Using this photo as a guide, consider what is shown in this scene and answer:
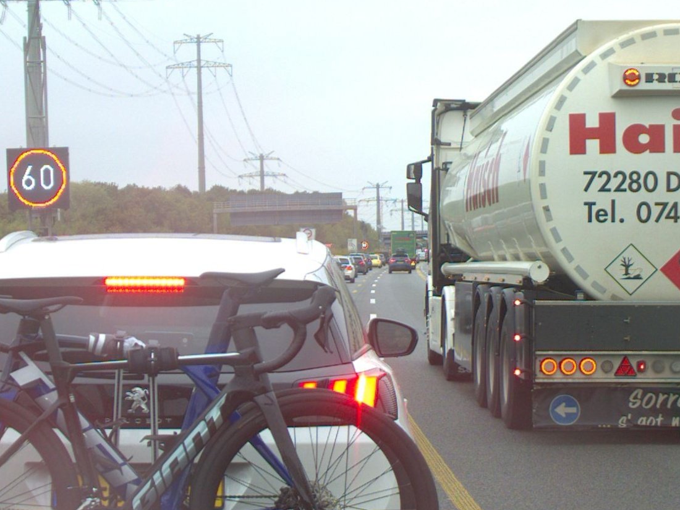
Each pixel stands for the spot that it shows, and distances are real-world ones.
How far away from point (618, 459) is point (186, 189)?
10.6 meters

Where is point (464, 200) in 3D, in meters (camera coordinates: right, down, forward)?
(1.55, -0.67, 26.35)

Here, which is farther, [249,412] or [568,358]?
[568,358]

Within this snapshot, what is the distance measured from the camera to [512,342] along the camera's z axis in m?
19.5

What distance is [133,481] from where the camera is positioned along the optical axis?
6.12m

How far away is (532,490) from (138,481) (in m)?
7.89

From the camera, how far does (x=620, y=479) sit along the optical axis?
14.5 m

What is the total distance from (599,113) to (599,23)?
710 millimetres

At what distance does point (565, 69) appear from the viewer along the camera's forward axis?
62.0ft

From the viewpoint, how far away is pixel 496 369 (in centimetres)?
2084

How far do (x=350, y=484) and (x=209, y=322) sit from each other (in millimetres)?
636

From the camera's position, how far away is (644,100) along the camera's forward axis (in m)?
16.2

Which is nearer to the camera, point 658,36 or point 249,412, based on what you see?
point 249,412

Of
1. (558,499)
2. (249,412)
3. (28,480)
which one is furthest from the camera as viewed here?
(558,499)

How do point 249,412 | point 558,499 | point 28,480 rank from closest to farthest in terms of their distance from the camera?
point 249,412
point 28,480
point 558,499

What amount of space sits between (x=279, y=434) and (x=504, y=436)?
1202 centimetres

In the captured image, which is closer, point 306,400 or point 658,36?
point 306,400

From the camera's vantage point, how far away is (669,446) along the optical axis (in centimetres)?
1663

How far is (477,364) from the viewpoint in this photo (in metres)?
24.3

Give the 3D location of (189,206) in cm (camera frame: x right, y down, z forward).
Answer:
(-42, -13, 591)

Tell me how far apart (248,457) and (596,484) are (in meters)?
8.62

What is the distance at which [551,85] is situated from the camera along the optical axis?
2014cm

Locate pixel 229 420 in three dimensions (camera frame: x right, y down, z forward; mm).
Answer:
(-300, 445, 5740)
